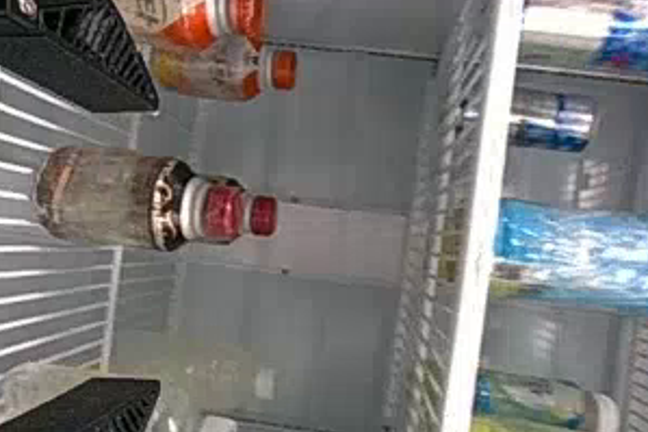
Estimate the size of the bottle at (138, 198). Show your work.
Real size ≈ 19.5 cm
Endpoints: (35, 189), (277, 212)
Apparent size = √((277 - 35)² + (212 - 189)²) = 243 px
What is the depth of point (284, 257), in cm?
59.5
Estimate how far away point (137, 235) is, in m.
0.309
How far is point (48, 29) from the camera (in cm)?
12.0
